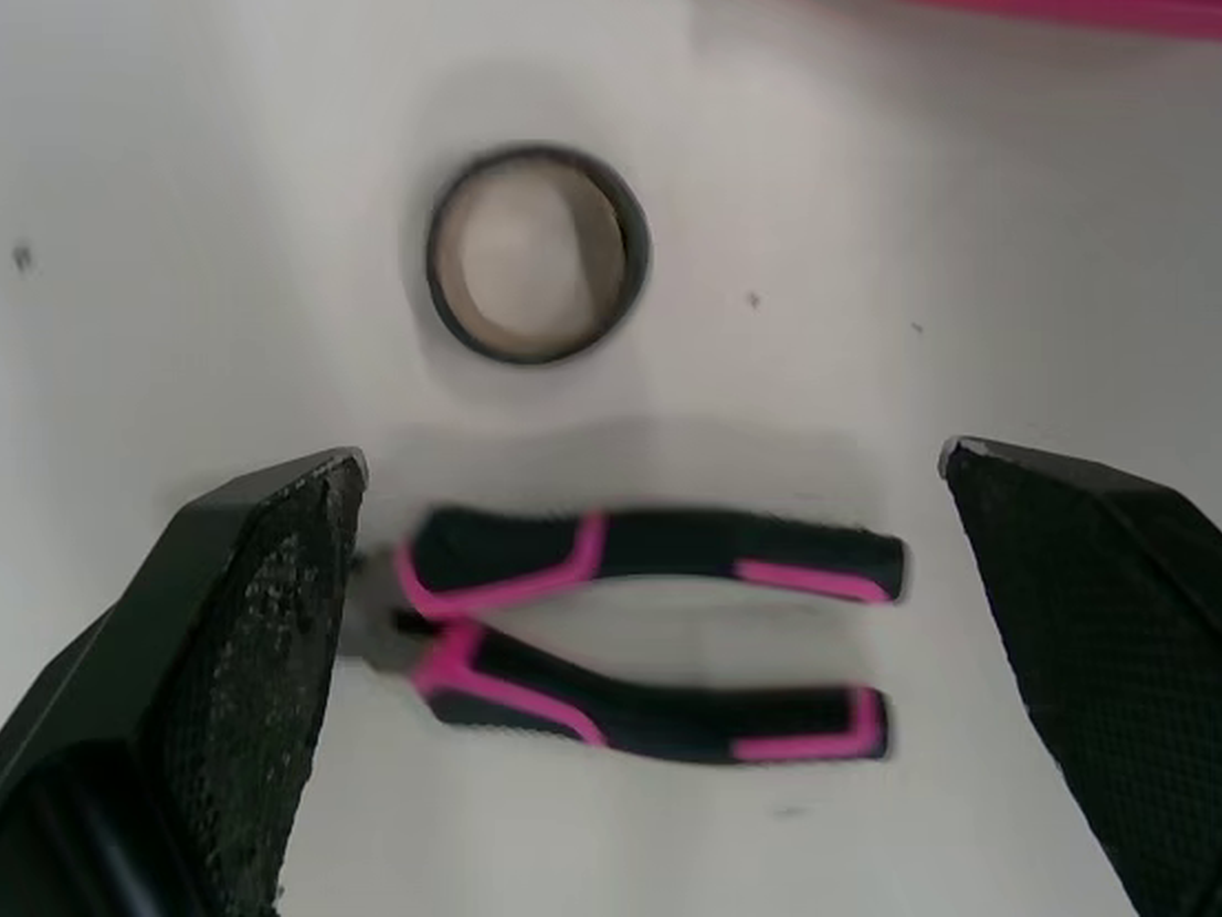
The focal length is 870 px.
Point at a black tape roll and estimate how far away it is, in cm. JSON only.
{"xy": [606, 215], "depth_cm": 15.2}
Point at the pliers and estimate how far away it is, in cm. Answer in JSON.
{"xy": [473, 562], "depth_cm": 15.1}
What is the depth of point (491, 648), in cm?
15.9
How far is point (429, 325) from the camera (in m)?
0.166
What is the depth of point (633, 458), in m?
0.168
